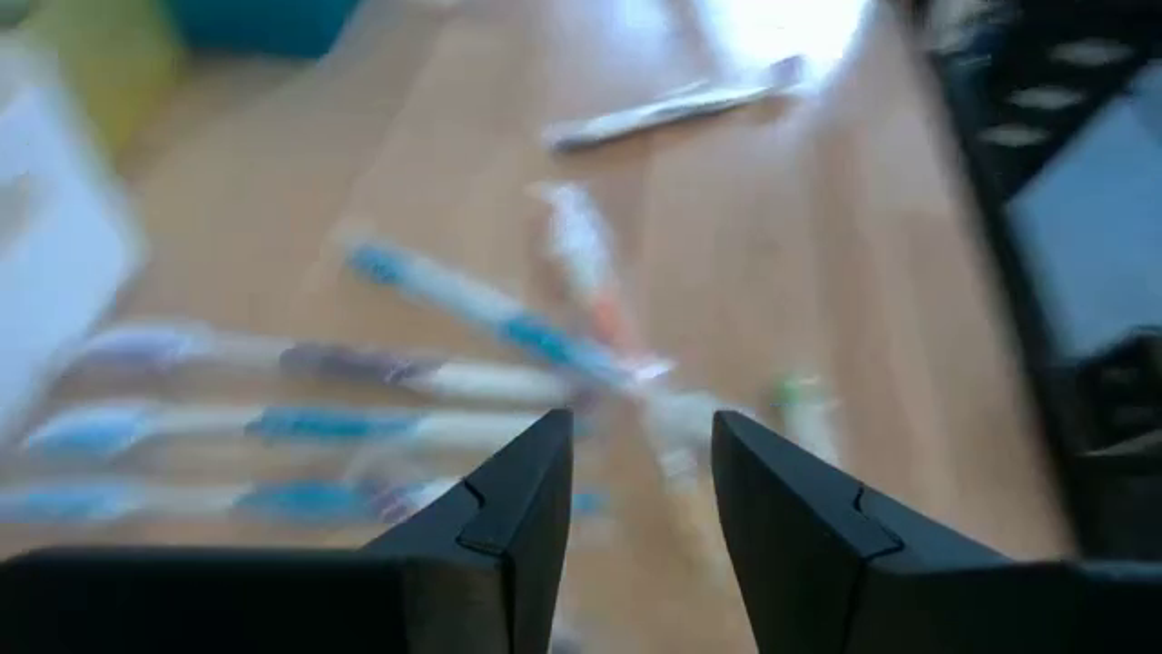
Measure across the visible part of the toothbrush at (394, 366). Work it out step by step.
Real size ≈ 17.6 cm
Edges: (88, 341), (564, 380)
Apparent size = √((564 - 88)² + (380 - 341)²) = 478 px
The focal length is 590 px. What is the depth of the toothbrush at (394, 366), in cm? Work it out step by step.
Depth = focal length × real size / apparent size = 590 × 17.6 / 478 = 21.7 cm
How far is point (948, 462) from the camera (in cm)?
24.4
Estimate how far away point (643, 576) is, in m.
0.20
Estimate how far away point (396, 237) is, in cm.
27.1
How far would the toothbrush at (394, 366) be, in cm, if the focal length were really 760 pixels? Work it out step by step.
Depth = focal length × real size / apparent size = 760 × 17.6 / 478 = 28.0 cm
